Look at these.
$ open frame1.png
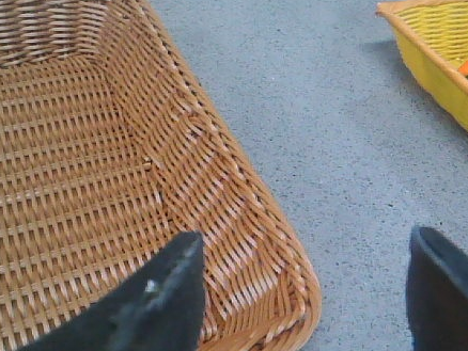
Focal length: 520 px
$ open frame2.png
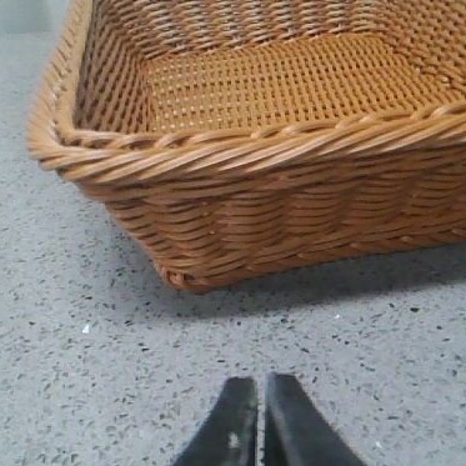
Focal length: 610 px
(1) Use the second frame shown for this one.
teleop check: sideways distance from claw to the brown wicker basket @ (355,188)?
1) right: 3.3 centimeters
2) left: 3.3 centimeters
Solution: 1
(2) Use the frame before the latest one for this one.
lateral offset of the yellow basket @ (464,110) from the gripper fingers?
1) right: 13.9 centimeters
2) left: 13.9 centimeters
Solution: 1
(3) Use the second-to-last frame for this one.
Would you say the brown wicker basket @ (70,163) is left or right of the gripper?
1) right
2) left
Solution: 2
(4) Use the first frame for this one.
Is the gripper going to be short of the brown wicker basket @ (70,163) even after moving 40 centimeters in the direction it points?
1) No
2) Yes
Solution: 1
